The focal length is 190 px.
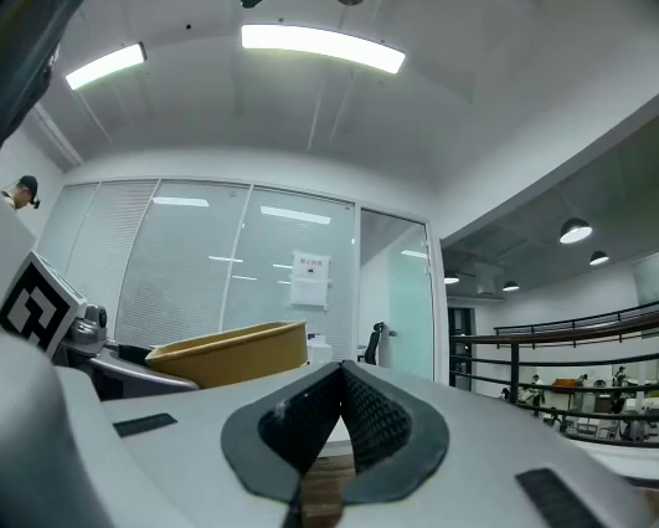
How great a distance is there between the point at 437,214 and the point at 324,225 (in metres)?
1.493

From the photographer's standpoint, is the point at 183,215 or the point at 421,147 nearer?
the point at 183,215

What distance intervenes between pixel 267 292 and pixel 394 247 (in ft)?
4.775

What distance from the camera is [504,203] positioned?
122.0cm

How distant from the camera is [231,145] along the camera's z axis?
188.5 centimetres

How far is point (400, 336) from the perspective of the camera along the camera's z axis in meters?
2.235

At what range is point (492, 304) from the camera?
508.7 centimetres

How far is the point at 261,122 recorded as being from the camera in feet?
6.753

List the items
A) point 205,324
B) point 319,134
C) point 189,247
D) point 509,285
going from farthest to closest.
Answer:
point 509,285
point 319,134
point 189,247
point 205,324

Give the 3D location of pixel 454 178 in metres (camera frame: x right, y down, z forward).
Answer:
(1.478, -1.040, 1.867)

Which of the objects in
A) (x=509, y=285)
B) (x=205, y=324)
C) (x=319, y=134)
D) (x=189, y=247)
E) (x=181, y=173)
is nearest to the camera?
(x=205, y=324)

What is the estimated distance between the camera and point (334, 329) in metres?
1.527

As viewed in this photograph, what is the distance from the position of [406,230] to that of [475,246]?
10.623ft

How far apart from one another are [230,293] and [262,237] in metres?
0.557

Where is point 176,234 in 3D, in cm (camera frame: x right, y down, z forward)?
(-142.1, -28.3, 149.2)

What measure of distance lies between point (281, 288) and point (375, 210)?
1315mm

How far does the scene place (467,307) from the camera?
17.944ft

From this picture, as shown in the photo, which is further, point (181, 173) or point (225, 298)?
point (181, 173)

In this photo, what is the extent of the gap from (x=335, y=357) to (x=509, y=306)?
6734mm

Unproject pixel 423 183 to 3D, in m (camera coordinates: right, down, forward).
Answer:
(1.289, -1.129, 2.310)

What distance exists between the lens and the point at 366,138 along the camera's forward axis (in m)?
2.333

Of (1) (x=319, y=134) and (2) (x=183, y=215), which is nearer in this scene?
(2) (x=183, y=215)

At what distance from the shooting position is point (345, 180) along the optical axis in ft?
6.662
